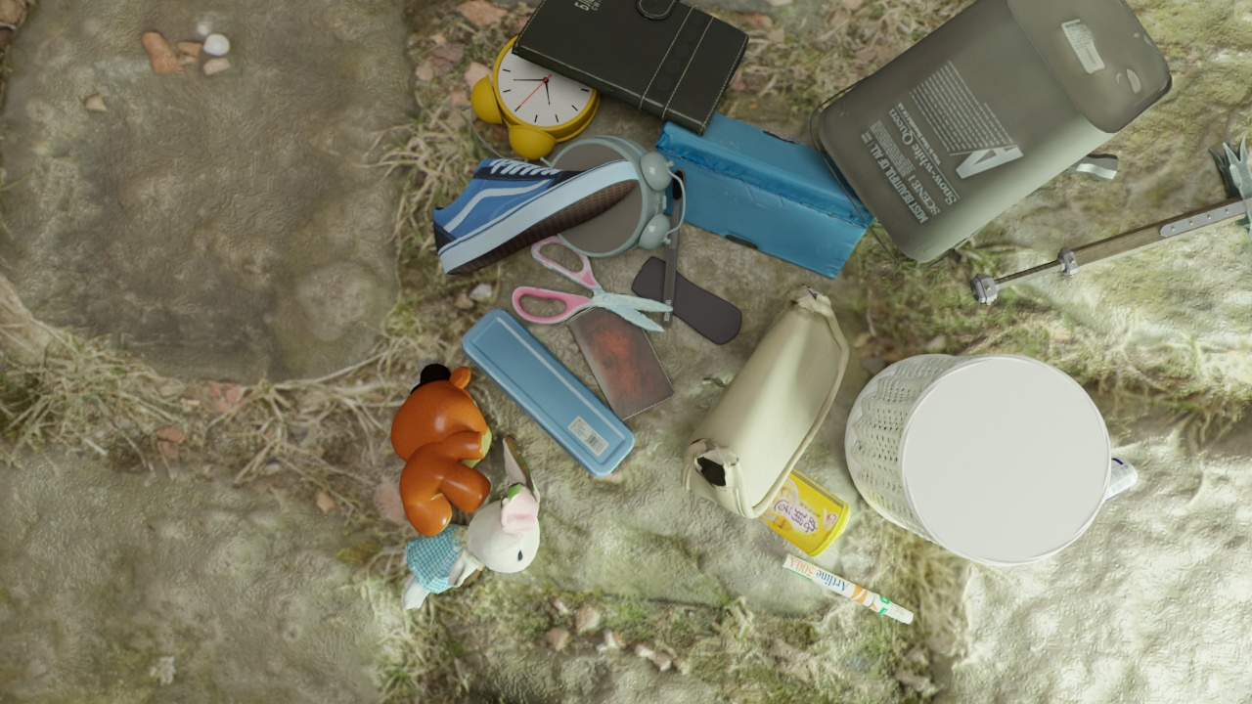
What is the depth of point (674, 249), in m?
0.917
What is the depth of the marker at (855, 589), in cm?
94.7
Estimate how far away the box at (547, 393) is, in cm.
94.3
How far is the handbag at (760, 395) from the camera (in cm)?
84.9
